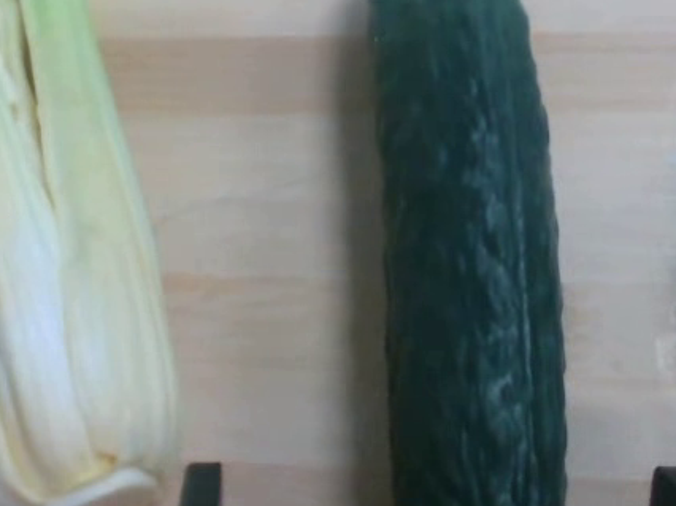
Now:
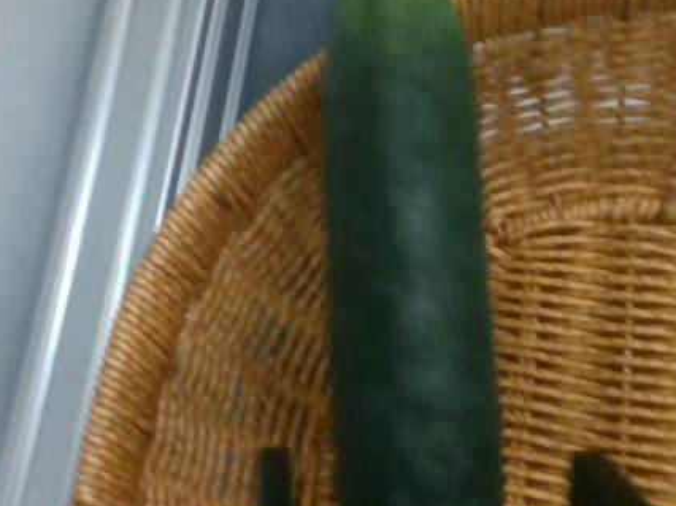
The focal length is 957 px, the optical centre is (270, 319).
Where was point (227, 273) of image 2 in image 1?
out of view
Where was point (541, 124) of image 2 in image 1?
out of view
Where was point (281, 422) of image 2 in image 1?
out of view
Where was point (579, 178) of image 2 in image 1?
out of view
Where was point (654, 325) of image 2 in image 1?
out of view
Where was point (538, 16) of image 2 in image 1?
out of view
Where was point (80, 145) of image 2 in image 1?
out of view
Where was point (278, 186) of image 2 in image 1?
out of view
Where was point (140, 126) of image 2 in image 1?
out of view
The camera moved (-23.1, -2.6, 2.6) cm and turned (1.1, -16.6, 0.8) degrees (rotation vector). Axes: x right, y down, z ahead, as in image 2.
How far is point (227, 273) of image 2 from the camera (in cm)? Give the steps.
Same point in image 1: out of view, so can't triangulate
Estimated depth: about 29.1 cm
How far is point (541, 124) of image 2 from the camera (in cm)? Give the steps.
Same point in image 1: out of view, so can't triangulate
Estimated depth: about 29.5 cm
